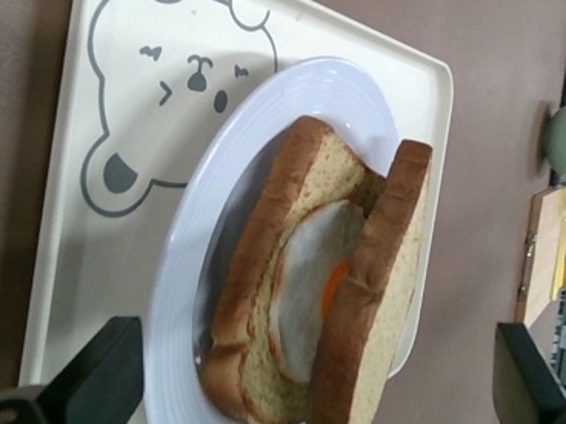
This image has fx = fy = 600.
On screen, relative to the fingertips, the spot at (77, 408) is lower.
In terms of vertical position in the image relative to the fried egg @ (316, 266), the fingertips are further down.
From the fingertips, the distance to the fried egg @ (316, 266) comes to 5.1 inches.
